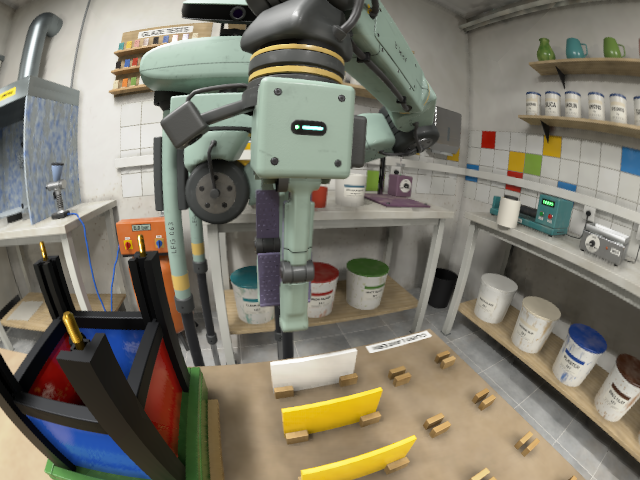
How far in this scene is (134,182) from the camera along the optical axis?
1332mm

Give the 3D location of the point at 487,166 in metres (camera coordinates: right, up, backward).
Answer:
(1.362, 0.598, -1.786)

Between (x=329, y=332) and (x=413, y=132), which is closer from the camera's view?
(x=413, y=132)

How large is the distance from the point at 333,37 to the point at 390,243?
189.8 centimetres

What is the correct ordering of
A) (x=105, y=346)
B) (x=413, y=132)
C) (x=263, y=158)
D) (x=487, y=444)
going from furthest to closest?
(x=413, y=132) → (x=487, y=444) → (x=263, y=158) → (x=105, y=346)

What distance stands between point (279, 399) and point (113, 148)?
1755mm

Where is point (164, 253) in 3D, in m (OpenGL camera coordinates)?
(-0.788, -0.068, -1.175)

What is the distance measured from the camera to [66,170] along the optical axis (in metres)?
1.025

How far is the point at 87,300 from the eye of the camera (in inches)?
37.39

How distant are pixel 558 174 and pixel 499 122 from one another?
0.659 meters

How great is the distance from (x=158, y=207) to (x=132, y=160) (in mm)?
1142

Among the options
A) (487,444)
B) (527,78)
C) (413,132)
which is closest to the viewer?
(487,444)

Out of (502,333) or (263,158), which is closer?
(263,158)

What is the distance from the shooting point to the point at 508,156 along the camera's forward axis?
1568 mm

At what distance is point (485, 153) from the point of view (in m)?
1.783

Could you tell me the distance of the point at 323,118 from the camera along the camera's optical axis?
0.416ft

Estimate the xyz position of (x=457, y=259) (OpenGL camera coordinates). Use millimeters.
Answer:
(1275, -181, -2211)

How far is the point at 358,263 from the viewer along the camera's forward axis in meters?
1.602

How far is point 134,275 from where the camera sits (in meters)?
0.146

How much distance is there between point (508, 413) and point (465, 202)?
2.242 meters

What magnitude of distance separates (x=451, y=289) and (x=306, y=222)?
6.781 ft

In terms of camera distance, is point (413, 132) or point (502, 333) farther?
point (502, 333)

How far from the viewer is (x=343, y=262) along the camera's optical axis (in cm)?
195.7
